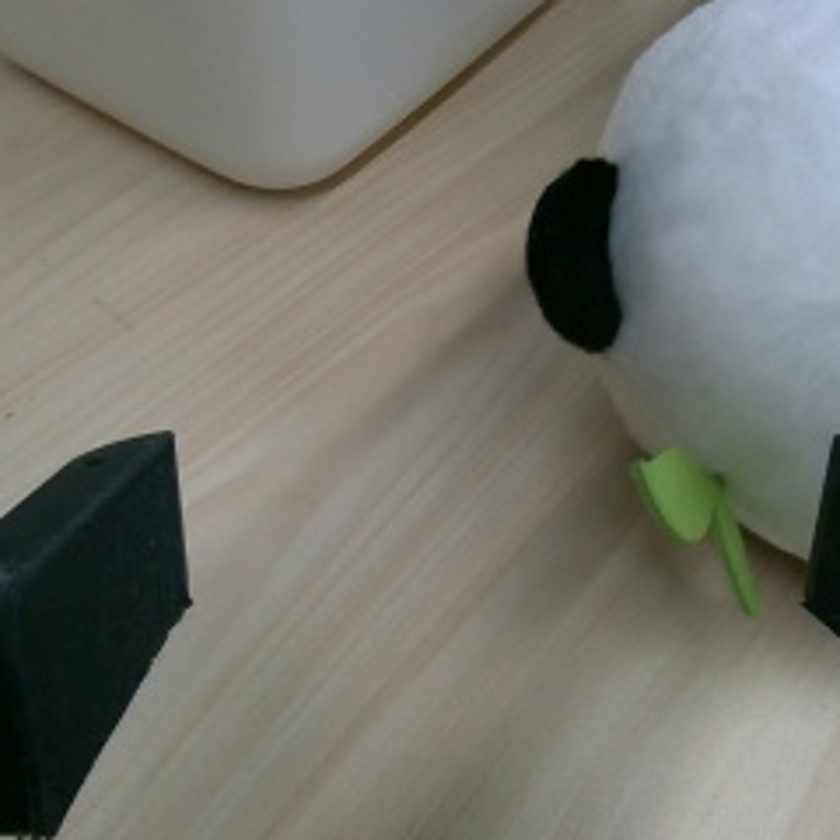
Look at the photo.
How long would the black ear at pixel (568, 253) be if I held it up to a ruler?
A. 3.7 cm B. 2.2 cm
A
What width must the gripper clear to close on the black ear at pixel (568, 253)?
1.6 cm
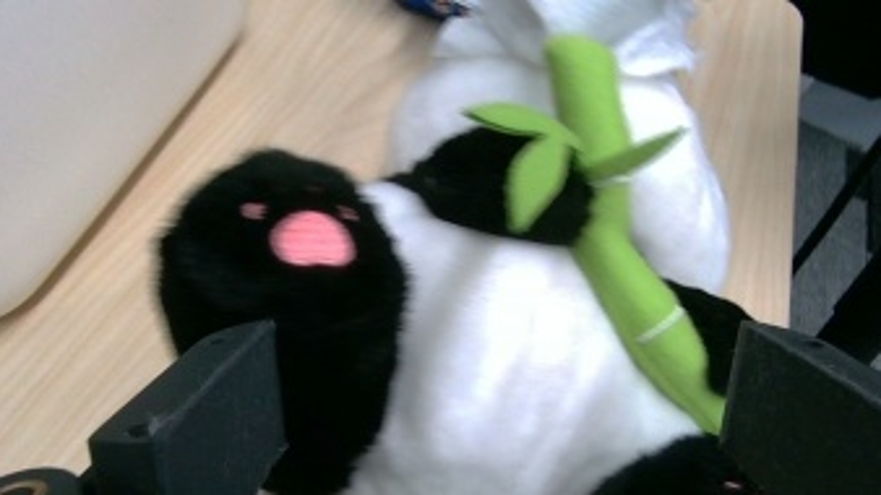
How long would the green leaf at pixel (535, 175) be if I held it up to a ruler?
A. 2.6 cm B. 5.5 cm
A
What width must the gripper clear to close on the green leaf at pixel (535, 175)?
1.3 cm
